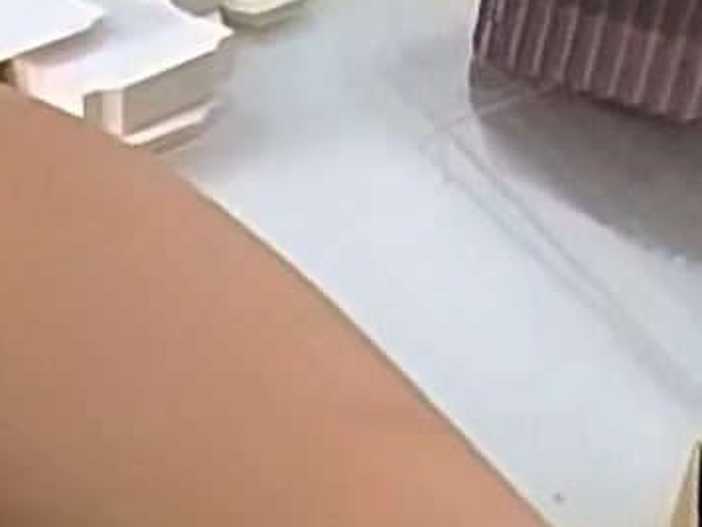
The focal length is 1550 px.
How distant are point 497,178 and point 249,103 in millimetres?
78

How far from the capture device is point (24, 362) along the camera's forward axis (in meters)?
0.245

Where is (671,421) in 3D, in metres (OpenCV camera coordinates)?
(0.079, 0.039, 0.391)

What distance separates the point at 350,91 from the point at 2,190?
22.8 centimetres

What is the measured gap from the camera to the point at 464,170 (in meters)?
0.460

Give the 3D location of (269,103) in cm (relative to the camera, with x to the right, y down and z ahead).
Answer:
(-2.5, -4.9, 46.9)

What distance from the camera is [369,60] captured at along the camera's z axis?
0.480 metres

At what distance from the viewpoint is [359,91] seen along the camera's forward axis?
472 millimetres

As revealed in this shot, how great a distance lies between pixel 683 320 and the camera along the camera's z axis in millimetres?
429

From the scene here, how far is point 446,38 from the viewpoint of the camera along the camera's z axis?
0.480 metres

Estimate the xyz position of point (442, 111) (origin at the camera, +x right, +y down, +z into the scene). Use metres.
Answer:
(0.028, -0.046, 0.467)

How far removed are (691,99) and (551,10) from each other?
4.9 centimetres

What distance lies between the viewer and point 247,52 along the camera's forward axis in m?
0.485

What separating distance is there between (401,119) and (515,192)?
40 mm

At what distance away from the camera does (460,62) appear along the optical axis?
1.567 feet

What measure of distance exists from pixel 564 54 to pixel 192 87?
0.117 meters

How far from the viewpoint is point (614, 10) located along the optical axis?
1.502ft
